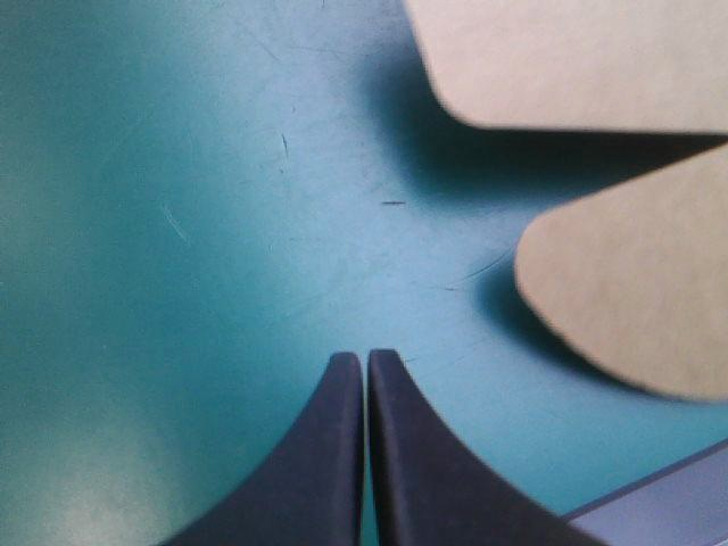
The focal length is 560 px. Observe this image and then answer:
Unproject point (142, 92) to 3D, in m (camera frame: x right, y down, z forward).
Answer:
(-0.090, -0.064, 0.237)

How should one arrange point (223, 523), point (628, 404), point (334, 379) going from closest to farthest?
point (223, 523) → point (334, 379) → point (628, 404)

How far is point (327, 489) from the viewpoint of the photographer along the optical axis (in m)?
0.069

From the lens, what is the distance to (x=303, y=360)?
0.213m

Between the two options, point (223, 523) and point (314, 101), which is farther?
point (314, 101)

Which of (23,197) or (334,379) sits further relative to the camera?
(23,197)

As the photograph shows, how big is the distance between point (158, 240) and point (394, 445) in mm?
166

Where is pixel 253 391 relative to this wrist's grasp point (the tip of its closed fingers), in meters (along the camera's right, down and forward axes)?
(-0.041, 0.023, 0.089)

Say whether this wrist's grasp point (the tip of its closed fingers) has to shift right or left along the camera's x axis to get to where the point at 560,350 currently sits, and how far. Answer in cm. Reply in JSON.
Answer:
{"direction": "right", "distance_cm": 7.5}

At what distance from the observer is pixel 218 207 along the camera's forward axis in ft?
0.741

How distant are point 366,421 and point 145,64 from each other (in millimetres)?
196

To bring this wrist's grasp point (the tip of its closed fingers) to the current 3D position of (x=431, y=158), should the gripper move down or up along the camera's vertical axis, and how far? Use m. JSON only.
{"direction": "up", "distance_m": 0.068}

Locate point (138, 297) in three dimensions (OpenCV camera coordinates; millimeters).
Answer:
(-84, 20, 215)

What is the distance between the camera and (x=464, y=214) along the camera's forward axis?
0.228 meters

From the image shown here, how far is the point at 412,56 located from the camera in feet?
0.808

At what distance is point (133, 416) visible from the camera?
0.675 ft

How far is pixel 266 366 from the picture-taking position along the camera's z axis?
0.212m

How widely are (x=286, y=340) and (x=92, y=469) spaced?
8.0 centimetres

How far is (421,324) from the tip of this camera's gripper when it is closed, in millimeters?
100

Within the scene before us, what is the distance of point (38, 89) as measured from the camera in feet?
0.771

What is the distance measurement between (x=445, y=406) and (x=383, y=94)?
0.130 m

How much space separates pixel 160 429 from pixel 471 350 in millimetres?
118

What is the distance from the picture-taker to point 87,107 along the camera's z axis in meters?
0.234

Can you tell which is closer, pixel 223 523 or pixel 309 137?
pixel 223 523

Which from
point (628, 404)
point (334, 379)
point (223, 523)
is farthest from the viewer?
point (628, 404)

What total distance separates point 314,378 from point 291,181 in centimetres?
7.9

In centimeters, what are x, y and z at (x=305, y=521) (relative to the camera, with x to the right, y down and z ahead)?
(-0.6, 3.0, 6.2)
